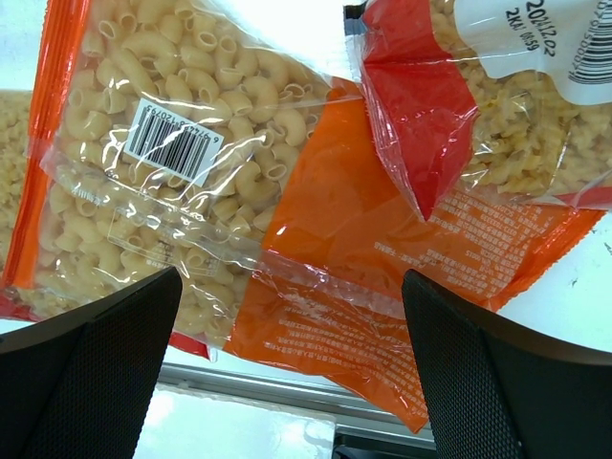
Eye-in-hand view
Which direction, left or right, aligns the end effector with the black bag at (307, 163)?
No black bag visible
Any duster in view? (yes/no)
No
